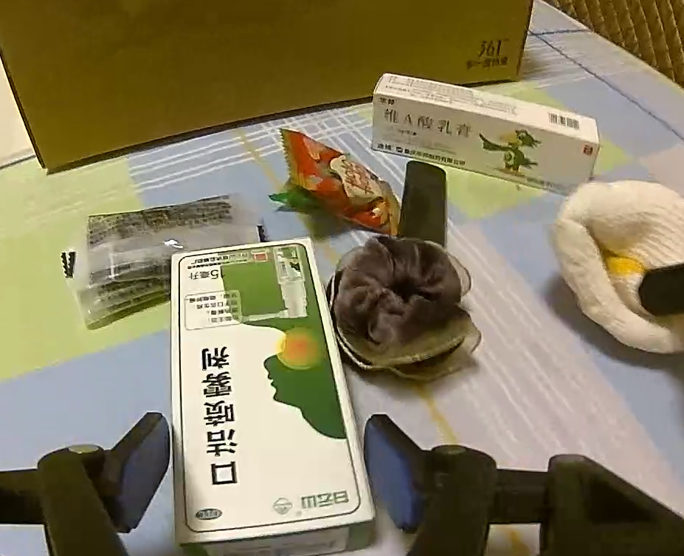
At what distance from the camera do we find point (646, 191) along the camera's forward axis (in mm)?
194

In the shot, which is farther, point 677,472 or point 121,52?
point 121,52

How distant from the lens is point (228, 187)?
0.949 ft

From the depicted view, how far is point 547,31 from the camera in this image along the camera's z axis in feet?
1.510

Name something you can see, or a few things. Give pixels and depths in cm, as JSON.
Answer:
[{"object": "green-and-white medicine box", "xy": [263, 384], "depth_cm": 16.6}]

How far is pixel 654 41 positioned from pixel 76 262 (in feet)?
3.060

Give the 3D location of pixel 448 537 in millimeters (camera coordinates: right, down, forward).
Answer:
(16, 37, 73)

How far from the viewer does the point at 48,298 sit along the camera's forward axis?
23.2 cm

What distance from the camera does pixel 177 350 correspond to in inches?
6.79

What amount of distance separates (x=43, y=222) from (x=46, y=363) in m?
0.097

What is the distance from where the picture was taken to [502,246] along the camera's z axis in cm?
26.6

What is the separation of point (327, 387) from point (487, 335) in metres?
0.091

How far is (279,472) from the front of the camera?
148 mm

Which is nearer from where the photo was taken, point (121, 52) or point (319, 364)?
point (319, 364)

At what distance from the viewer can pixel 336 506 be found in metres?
0.142

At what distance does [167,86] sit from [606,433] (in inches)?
11.03

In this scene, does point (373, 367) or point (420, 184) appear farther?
point (420, 184)

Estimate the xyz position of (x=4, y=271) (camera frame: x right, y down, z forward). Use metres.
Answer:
(-0.170, -0.004, 0.242)
